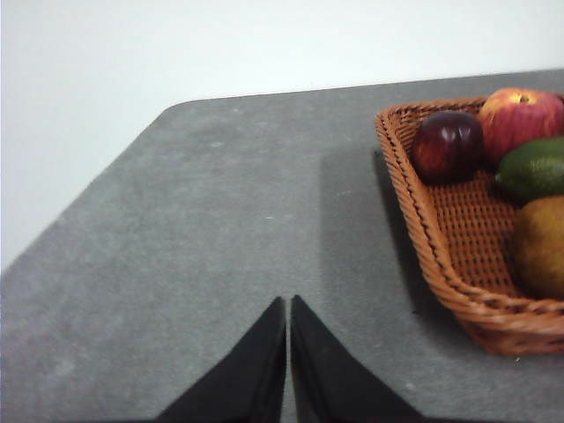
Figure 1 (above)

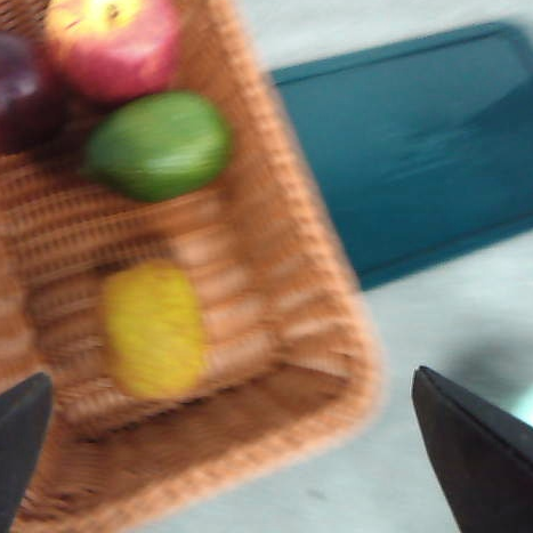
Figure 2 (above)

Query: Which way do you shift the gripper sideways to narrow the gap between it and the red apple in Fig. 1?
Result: right
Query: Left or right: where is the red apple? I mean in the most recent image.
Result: left
